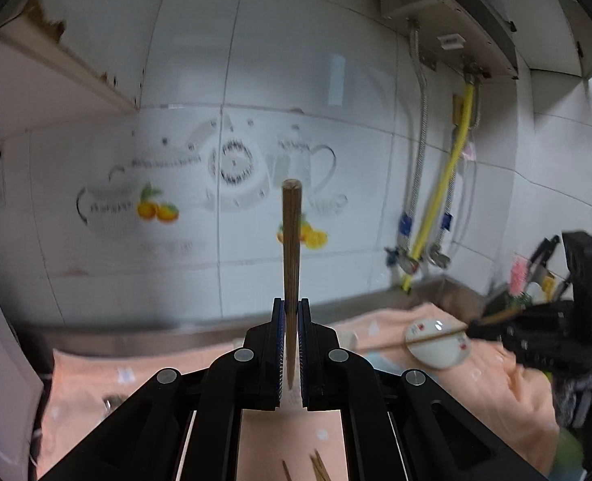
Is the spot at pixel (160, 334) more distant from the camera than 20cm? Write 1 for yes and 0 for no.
1
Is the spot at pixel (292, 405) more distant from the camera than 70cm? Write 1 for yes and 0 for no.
0
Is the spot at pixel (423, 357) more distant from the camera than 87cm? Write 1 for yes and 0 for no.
0
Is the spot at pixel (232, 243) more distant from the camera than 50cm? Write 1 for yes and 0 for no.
0
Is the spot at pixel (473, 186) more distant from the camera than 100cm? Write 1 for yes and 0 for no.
0
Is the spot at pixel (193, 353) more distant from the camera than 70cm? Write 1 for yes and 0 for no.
0
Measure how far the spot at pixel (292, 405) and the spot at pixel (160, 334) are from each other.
A string stretched from the spot at pixel (292, 405) to the spot at pixel (160, 334) would measure 25.2cm.
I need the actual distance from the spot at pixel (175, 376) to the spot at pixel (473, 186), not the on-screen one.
The real-world distance between the spot at pixel (175, 376) and the spot at pixel (473, 186) is approximately 75.2cm.
